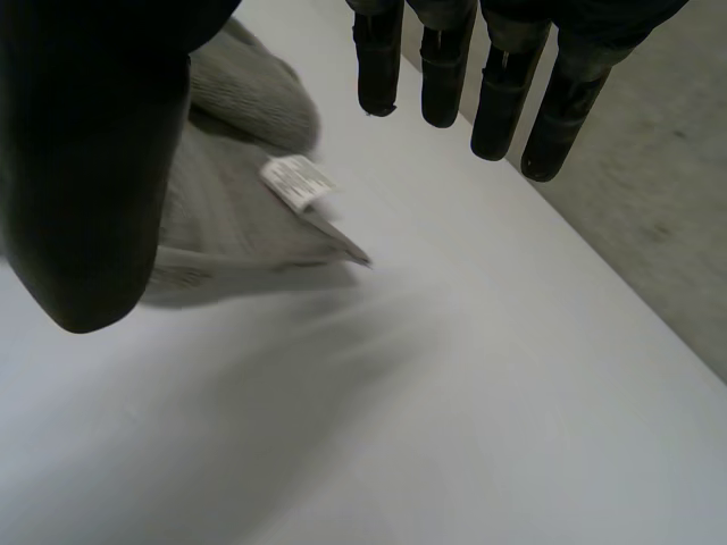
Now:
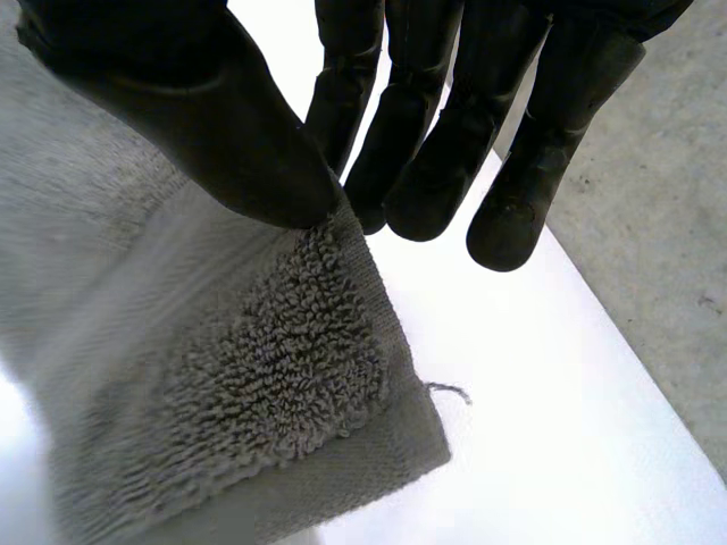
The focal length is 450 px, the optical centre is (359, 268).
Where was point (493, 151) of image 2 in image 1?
[553, 207]
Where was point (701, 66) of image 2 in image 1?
out of view
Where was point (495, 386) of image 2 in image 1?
[628, 466]
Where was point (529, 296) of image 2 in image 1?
[630, 357]
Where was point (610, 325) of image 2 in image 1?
[716, 381]
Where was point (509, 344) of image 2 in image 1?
[627, 414]
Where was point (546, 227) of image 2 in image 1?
[623, 280]
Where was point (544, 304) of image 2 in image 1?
[647, 365]
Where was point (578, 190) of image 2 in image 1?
[654, 239]
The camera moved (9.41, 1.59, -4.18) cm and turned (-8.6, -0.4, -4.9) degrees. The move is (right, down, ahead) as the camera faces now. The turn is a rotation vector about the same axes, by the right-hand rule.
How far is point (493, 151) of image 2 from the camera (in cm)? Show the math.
Same point in image 1: (553, 207)
Lens distortion: small
Without the rotation = (553, 207) rotated by (8.6, 0.4, 4.9) degrees = (570, 154)
Shift in x = 570 − 493 = 77 px
Pixels from centre = 570 − 359 = 211 px
Depth = (focal length × move right − pixels from centre × move ahead) / shift = (450 × 9.41 − 211 × (-4.18)) / 77 = (4234.5 − (-881.98)) / 77 = 5116.48 / 77 = 66.4 cm
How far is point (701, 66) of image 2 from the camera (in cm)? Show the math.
Same point in image 1: out of view, so can't triangulate
Estimated depth ≈ 48.7 cm
